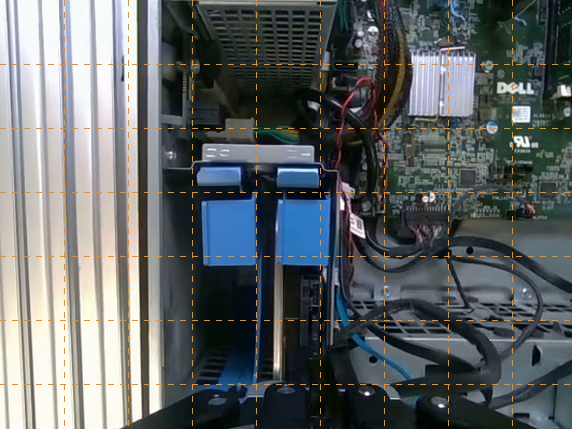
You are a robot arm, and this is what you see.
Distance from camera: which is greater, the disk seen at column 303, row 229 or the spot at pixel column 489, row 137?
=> The spot at pixel column 489, row 137.
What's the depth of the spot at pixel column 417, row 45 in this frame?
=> 11.8 inches.
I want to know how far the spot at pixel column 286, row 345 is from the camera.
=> 7.0 inches.
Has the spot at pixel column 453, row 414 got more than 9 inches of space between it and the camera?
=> No.
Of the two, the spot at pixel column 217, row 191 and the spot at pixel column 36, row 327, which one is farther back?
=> The spot at pixel column 36, row 327.
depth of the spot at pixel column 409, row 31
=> 11.8 inches.
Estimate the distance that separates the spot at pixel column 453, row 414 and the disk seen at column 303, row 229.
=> 3.6 inches.
